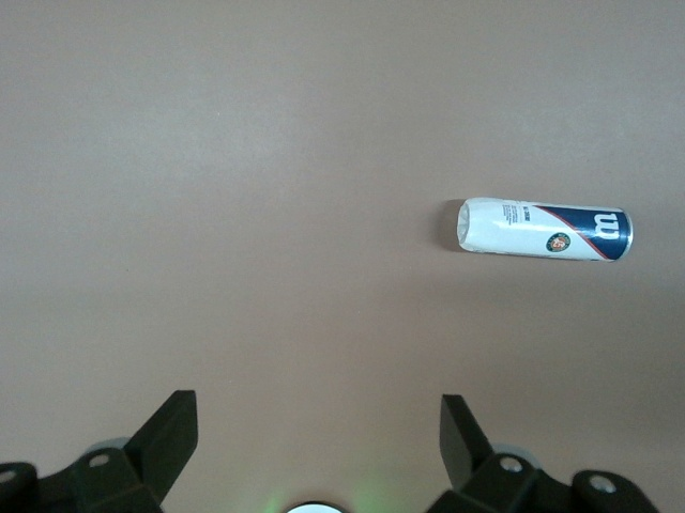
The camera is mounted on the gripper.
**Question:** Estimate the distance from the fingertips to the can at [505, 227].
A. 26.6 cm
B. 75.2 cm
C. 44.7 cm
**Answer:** C

